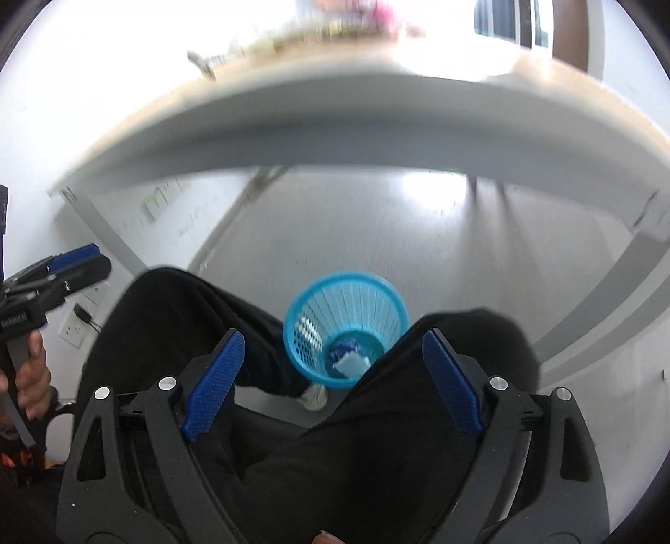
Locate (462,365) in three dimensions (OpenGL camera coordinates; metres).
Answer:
(0.046, -0.036, -0.078)

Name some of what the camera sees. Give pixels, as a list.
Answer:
- blue mesh wastebasket (345, 327)

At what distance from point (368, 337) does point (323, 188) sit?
2.646 feet

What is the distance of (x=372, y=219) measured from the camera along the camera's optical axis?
1.077 m

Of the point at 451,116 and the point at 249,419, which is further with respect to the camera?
the point at 249,419

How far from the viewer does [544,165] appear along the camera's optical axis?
85 mm

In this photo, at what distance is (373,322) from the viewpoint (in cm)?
71.9

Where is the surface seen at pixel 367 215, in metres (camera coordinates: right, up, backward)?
(0.146, 0.212, -1.097)

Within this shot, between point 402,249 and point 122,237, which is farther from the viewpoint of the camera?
point 402,249

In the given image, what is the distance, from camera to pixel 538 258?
0.806 meters

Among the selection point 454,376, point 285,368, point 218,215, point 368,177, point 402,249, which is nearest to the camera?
point 454,376

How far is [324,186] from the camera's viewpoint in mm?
1280

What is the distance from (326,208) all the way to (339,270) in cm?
36.1

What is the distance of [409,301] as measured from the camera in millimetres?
818

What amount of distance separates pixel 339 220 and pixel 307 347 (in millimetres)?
624

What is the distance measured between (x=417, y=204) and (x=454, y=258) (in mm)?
330

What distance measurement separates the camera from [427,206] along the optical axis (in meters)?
1.075

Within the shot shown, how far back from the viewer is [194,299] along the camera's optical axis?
0.349m
